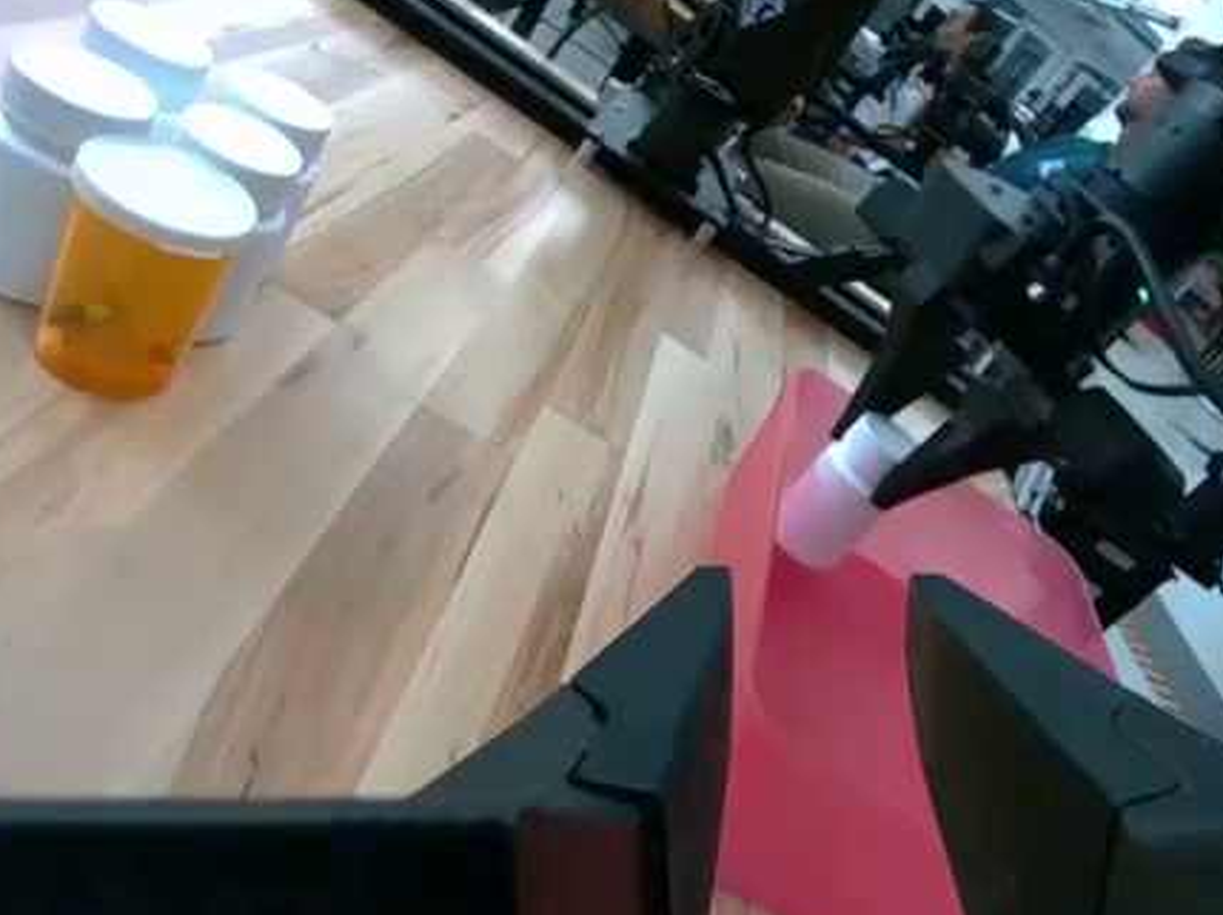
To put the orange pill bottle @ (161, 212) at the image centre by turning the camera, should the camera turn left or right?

left

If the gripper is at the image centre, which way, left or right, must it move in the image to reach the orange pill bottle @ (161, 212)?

left

